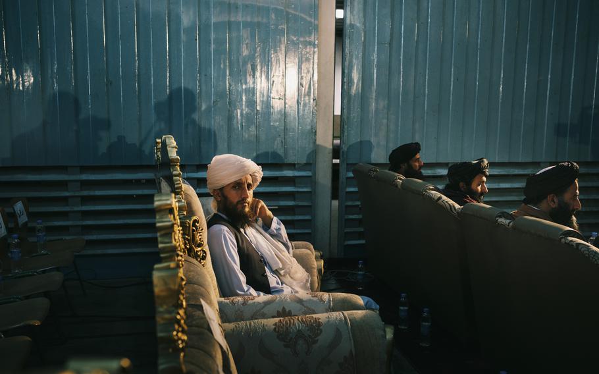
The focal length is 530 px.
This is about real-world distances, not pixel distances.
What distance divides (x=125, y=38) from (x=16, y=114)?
114 cm

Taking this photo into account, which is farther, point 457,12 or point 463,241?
point 457,12

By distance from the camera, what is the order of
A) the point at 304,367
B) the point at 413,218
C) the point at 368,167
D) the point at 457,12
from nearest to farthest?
the point at 304,367, the point at 413,218, the point at 368,167, the point at 457,12

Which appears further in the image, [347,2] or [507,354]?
[347,2]

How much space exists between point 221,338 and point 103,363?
26.9 inches

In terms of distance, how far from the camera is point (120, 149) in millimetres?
4754

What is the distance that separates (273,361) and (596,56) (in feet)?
17.3

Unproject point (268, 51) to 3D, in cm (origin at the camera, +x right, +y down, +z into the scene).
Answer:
(-29, -127, 492)

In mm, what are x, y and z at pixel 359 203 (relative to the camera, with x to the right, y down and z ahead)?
(607, 164, 5363)

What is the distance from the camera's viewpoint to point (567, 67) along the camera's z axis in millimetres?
5508

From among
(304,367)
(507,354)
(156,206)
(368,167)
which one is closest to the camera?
(156,206)

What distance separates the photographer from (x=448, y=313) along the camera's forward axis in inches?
130

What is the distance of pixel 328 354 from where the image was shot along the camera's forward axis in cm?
186

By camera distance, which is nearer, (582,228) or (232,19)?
(232,19)

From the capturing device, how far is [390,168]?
4.93 metres

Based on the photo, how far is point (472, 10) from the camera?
5.26 meters

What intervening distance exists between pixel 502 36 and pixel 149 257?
4125mm

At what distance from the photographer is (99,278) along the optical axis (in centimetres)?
488

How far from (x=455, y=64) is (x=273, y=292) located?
11.9 feet

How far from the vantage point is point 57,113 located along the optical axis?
461 centimetres

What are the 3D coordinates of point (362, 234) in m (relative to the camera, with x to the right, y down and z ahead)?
(0.65, 0.49, 5.41)

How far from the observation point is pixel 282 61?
4.95 meters

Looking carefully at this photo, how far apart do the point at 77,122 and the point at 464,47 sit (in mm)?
3771
